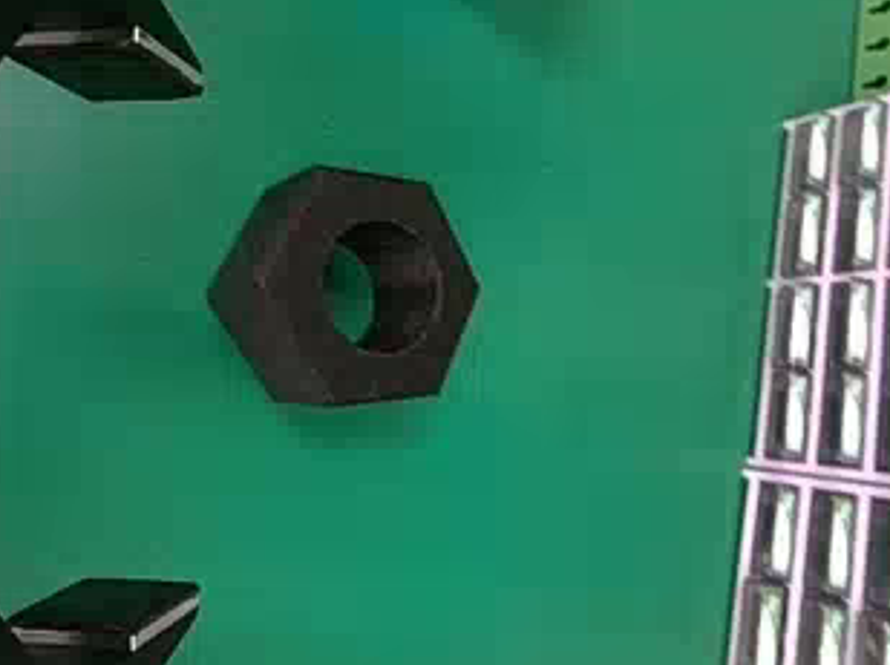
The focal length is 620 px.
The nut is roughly 10.1cm across.
